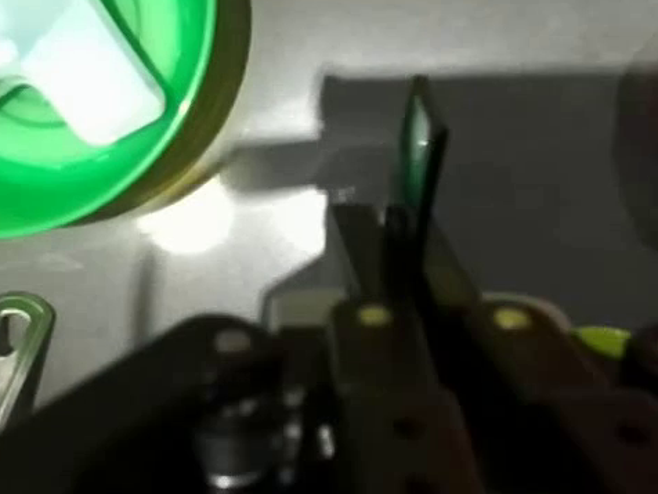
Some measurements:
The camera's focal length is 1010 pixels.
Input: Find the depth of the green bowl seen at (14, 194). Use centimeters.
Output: The green bowl seen at (14, 194) appears at a camera distance of 28.7 centimeters.
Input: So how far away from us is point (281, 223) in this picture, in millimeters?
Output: The distance between the lens and point (281, 223) is 296 millimeters.
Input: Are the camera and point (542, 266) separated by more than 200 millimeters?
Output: Yep
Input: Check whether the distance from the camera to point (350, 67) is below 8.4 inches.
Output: Nope
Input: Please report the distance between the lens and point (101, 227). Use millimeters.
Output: From where the picture was taken, point (101, 227) is about 302 millimeters away.
